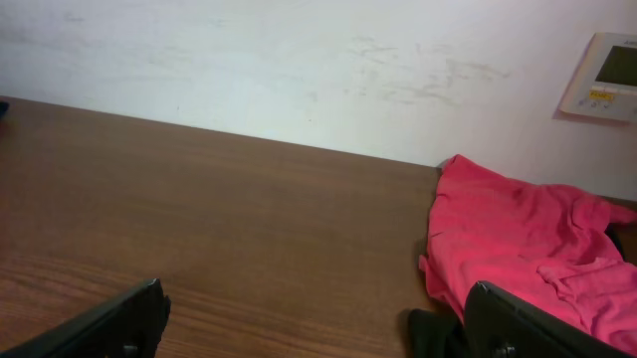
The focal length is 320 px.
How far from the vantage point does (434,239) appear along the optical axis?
37.3cm

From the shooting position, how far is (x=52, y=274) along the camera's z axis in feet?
0.98

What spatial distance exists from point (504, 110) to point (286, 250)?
0.45 m

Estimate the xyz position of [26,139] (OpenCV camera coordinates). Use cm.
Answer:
(-47.0, -6.2, 52.0)

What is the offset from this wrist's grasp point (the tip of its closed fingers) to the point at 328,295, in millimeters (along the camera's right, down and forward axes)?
(13, 81, 221)

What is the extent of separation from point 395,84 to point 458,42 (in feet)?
0.38

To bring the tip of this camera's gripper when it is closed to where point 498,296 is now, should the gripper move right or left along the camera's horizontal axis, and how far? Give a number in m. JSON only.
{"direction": "right", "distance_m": 0.046}

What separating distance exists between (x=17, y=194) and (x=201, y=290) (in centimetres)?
28.9

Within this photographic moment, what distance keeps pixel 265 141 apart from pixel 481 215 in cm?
39.4

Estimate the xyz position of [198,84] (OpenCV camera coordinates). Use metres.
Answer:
(-0.222, -0.178, 0.609)

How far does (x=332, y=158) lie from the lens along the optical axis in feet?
1.96

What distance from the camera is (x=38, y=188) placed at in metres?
0.41

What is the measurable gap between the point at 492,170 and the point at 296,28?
0.44m

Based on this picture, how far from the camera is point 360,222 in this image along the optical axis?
43.1 centimetres

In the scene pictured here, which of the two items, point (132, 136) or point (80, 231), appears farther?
point (132, 136)

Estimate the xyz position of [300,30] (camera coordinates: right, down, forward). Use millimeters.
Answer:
(-26, -248, 541)

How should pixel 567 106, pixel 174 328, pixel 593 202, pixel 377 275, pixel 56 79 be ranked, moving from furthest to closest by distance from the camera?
pixel 56 79
pixel 567 106
pixel 593 202
pixel 377 275
pixel 174 328

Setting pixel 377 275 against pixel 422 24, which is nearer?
pixel 377 275

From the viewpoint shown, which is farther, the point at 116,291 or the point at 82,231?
the point at 82,231

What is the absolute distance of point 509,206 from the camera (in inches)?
19.25

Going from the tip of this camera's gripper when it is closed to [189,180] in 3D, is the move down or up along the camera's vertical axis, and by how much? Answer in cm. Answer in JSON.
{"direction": "up", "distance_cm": 3.1}

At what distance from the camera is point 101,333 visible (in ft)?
0.22

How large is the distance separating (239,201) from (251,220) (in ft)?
0.15

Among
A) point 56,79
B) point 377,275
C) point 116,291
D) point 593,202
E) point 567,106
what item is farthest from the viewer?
point 56,79

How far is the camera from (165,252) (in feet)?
1.12

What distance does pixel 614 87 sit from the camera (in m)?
0.51

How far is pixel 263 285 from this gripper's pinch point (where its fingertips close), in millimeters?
239
